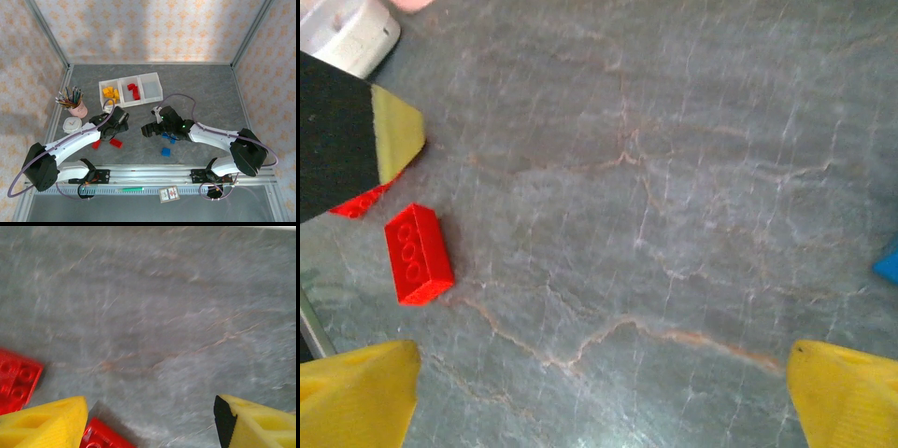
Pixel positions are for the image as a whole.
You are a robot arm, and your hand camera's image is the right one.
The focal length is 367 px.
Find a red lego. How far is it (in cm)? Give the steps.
Pixel: (416, 254)
Edge pixels: (408, 205), (429, 303)
Size in pixels = √((429 − 408)² + (303 − 205)²) = 100 px
True size ≈ 7.0 cm
Depth = focal length × true size / size in pixels = 367 × 7.0 / 100 = 25.7 cm
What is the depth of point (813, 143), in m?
0.175
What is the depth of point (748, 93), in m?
0.196
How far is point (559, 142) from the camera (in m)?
0.243
